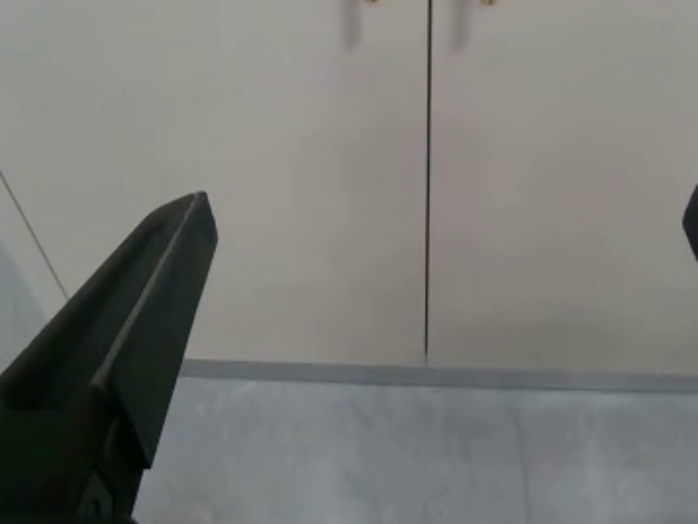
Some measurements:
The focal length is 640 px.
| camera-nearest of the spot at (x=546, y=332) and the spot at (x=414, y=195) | the spot at (x=414, y=195) |
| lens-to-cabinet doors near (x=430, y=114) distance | 50.0 cm |
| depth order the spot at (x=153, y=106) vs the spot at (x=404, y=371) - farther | the spot at (x=404, y=371) |
